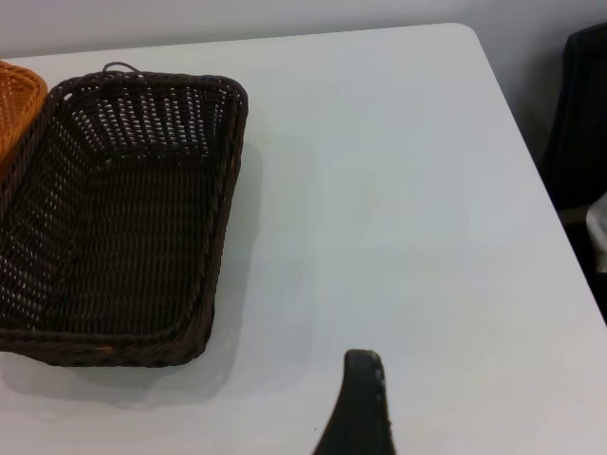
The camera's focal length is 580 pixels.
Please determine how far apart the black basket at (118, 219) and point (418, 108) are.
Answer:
about 0.342 m
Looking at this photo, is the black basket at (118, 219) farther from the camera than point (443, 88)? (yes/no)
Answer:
no
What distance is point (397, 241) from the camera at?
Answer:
about 0.543 m
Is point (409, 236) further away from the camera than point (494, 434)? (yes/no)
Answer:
yes
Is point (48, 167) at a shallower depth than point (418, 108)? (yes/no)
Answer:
yes
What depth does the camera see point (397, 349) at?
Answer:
about 0.481 m
